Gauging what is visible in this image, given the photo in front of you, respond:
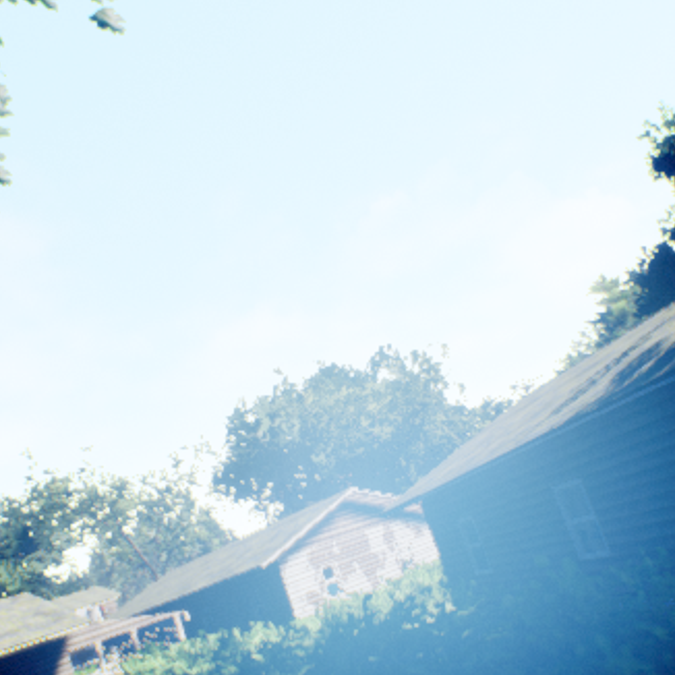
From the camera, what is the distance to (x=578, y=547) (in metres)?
13.0

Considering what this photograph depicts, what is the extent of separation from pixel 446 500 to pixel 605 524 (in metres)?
6.61

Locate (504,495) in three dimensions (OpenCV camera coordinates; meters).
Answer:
(4.02, 3.88, 15.29)

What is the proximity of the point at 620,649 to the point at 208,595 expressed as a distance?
33576 mm

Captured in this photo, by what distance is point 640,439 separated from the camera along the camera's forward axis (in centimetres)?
1087

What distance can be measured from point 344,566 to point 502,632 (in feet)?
90.5

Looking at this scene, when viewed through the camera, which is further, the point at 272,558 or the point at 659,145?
the point at 659,145

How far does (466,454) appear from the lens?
17.6m

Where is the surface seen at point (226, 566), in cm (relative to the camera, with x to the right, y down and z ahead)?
(-550, 1172, 3229)

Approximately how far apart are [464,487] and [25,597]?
847 inches

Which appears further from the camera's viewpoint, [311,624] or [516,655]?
[311,624]

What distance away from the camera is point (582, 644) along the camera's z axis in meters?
2.67

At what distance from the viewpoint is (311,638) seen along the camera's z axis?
18.9 feet

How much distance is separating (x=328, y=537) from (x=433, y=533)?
1220cm

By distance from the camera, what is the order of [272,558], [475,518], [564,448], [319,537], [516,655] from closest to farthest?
[516,655] < [564,448] < [475,518] < [272,558] < [319,537]

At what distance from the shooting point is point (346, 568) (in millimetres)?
30437

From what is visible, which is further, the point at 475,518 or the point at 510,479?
the point at 475,518

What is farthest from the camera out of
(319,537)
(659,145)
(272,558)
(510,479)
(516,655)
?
(659,145)

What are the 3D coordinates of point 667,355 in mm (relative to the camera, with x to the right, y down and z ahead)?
(4925, 330, 9678)

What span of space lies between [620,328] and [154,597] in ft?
202

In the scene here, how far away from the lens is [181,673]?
9498 mm

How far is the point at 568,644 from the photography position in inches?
113

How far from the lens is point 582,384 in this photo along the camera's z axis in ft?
45.4
